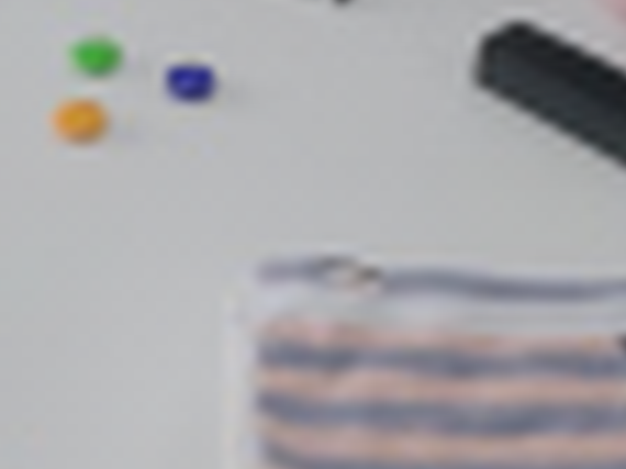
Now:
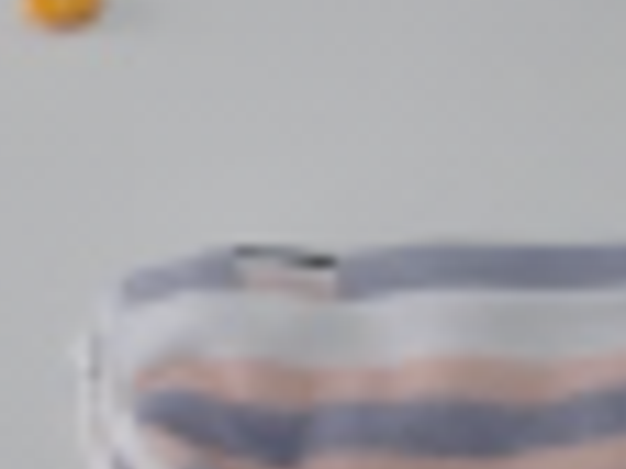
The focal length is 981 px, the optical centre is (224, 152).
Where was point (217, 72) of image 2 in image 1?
[178, 178]
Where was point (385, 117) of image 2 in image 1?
[283, 213]
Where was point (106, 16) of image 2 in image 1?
[109, 136]
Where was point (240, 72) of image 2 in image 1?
[193, 179]
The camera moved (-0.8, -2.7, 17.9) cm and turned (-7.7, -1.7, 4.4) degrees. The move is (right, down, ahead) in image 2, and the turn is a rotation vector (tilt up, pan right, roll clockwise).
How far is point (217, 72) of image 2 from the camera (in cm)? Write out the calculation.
Same point in image 1: (178, 178)
Lens distortion: small
With the camera's turn undone = (178, 178) rotated by (7.7, 1.7, -4.4) degrees = (204, 48)
Parallax in y = 48 − 72 = -24 px
Pixels from centre = 48 − 152 = -104 px
Depth = (focal length × move down − pixels from centre × move ahead) / parallax = (981 × (-2.7) − (-104) × 17.9) / (-24) = (-2648.7 − (-1861.6)) / (-24) = -787.1 / (-24) = 32.8 cm
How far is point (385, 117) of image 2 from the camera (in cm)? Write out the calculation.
Same point in image 1: (283, 213)
Lens distortion: small
With the camera's turn undone = (283, 213) rotated by (7.7, 1.7, -4.4) degrees = (312, 75)
Parallax in x = 312 − 385 = -73 px
Pixels from centre = 312 − 224 = 88 px
Depth = (focal length × move right − pixels from centre × move ahead) / parallax = (981 × (-0.8) − 88 × 17.9) / (-73) = (-784.8 − 1575.2) / (-73) = -2360 / (-73) = 32.3 cm
